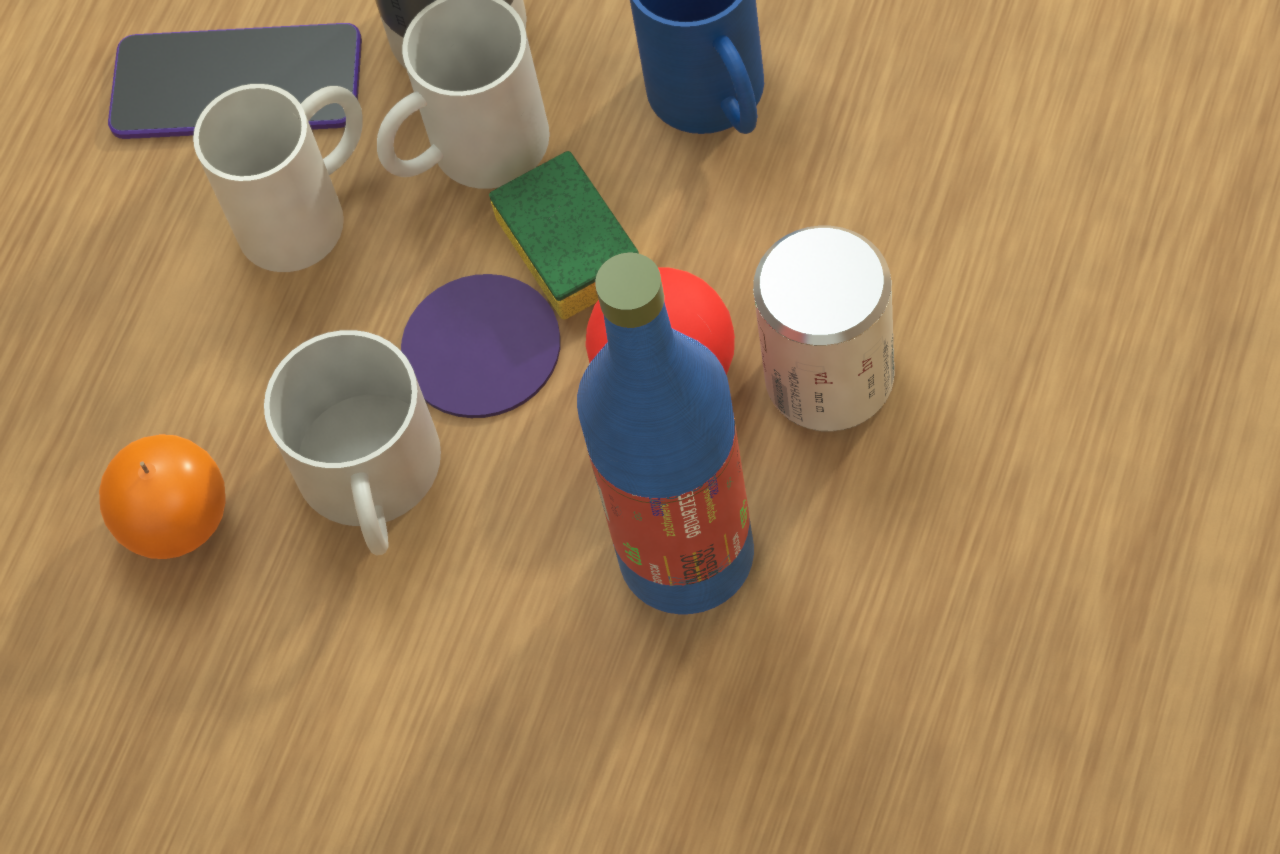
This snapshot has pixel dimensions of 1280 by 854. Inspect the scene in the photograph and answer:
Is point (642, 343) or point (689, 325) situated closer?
point (642, 343)

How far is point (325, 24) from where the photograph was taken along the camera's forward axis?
1.632 metres

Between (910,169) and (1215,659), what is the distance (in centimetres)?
35.1

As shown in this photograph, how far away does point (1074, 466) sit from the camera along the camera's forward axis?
1450 millimetres

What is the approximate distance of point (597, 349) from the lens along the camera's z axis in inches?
56.98

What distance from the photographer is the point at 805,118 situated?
1.573 meters

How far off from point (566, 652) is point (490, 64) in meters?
0.377

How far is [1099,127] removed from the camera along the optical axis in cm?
154.8

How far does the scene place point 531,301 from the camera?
1530mm

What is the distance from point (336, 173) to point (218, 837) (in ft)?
1.384

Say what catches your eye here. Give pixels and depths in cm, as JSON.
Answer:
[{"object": "can", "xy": [825, 327], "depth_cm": 138.1}, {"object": "phone", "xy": [220, 62], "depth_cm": 162.7}]

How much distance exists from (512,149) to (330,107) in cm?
13.2

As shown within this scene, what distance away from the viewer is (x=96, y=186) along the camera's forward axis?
1.604m

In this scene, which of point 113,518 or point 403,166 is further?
point 403,166

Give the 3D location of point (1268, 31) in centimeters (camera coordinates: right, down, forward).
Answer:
(37.8, -23.8, 156.7)

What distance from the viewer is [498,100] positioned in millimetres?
1499

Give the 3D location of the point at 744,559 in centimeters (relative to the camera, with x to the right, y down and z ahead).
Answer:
(5.7, 7.2, 141.9)
